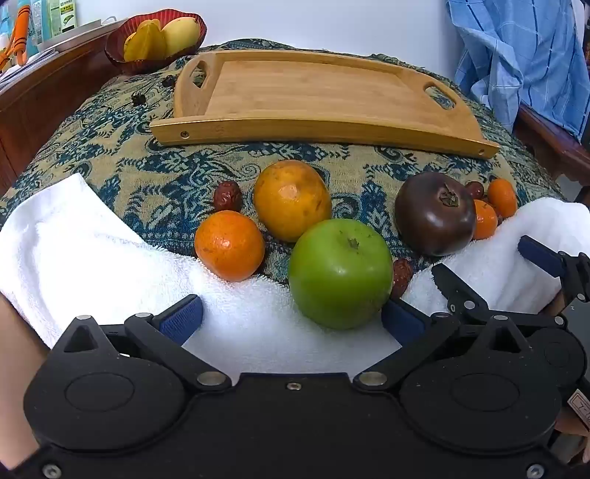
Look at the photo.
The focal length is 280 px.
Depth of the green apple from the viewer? 125 millimetres.
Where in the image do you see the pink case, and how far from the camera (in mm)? Not in view.
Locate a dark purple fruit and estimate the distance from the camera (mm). <435, 214>, 166 millimetres
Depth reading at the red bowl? 370 millimetres.
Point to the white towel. <92, 243>
